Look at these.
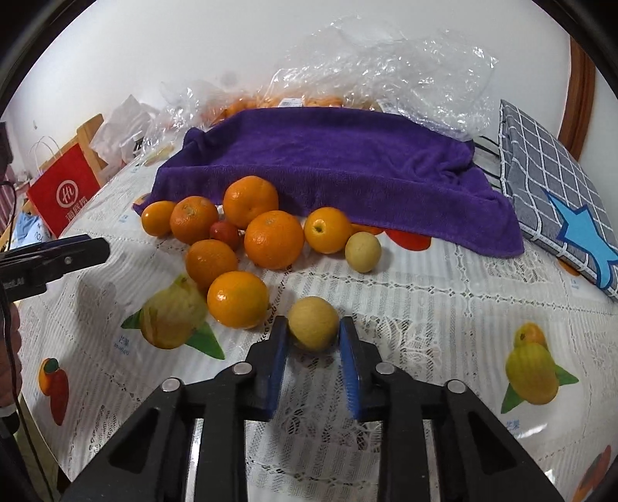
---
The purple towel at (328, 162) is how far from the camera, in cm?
Approx. 24.3 cm.
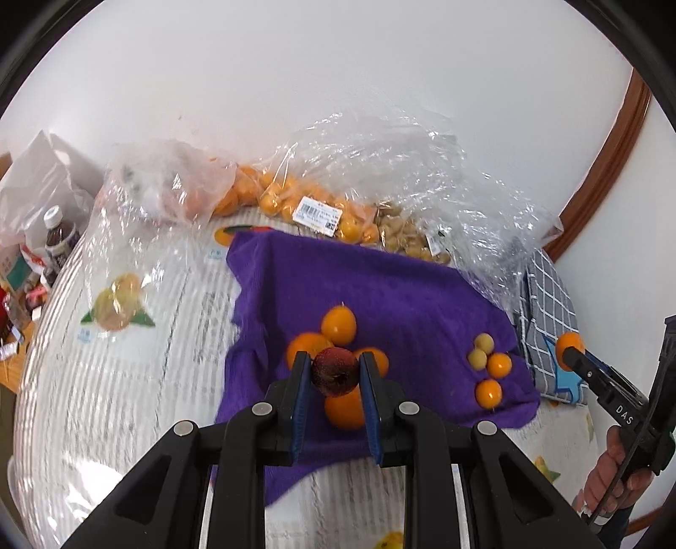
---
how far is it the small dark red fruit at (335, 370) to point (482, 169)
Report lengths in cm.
Approx. 49.6 cm.
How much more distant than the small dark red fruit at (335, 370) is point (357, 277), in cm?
Approx. 19.0 cm.
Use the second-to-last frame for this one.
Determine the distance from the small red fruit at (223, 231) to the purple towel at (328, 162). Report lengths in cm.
Approx. 14.4 cm.
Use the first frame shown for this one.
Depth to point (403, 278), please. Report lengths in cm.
Approx. 15.0 cm.
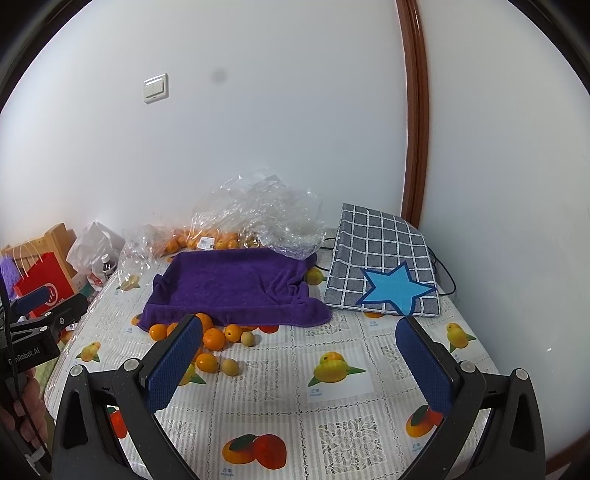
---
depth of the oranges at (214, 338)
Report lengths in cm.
Approx. 34.2 cm.
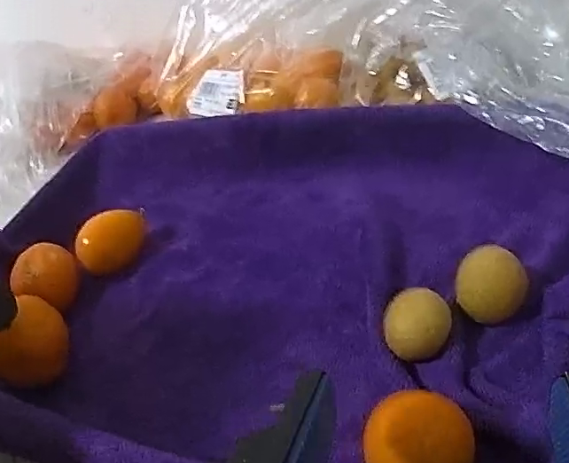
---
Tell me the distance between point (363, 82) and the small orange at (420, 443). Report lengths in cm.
Approx. 25.1 cm.
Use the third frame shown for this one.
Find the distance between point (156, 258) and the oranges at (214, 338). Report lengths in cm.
Approx. 37.1 cm.
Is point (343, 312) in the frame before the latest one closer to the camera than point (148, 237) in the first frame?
No.
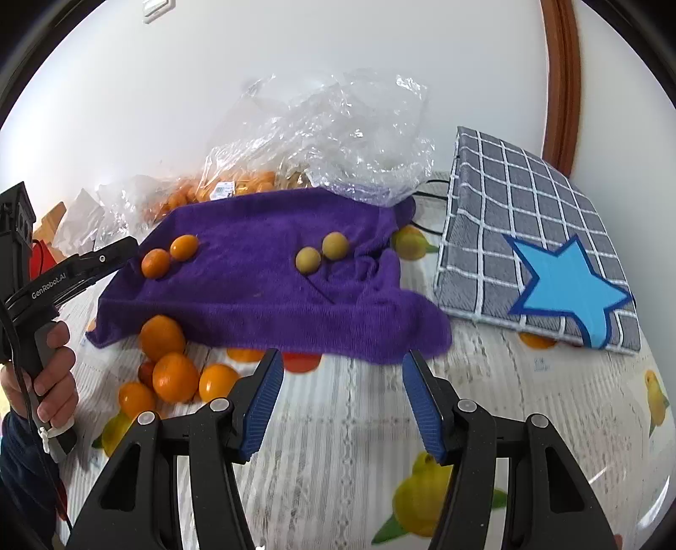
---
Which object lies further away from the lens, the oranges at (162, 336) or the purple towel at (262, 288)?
The purple towel.
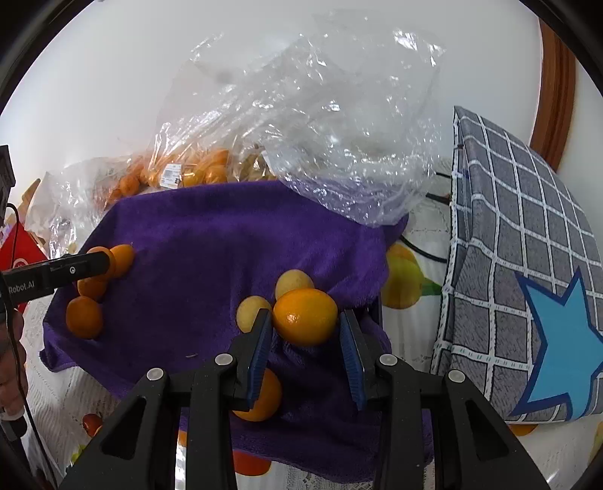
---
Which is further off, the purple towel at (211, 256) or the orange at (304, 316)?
The purple towel.
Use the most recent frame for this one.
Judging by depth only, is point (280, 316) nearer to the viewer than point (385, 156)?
Yes.
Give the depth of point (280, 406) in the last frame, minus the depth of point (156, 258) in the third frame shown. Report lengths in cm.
-45.5 cm.
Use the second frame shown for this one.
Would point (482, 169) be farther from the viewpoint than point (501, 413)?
Yes.
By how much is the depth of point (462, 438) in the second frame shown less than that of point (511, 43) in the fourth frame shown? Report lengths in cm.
19.6 cm.
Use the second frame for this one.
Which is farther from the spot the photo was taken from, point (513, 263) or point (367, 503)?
Point (513, 263).
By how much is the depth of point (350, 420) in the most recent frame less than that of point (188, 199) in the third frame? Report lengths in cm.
58.3 cm.
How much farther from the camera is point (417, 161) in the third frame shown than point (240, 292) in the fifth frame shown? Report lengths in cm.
37.3 cm.
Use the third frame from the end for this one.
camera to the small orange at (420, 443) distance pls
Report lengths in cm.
Approx. 13.7 cm.
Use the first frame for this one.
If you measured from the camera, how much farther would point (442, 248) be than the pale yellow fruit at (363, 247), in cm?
Approx. 2.2 cm.
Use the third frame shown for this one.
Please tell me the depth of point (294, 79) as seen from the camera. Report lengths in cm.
Approx. 51.6 cm.
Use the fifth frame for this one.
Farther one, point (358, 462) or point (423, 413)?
Point (358, 462).
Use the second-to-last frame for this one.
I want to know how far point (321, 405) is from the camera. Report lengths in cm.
Approx. 16.3 cm.
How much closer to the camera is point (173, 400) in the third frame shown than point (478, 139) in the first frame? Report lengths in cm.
4.4 cm.
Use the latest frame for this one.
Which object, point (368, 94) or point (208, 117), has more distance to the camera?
Point (208, 117).
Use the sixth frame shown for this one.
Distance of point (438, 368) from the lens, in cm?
Approx. 10.9 cm.
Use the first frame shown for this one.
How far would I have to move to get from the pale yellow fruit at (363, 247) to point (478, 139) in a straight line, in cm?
Approx. 36.0 cm.
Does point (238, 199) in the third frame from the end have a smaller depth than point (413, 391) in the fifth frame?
No.
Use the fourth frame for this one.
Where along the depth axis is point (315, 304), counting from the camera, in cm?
Approx. 22.7 cm.
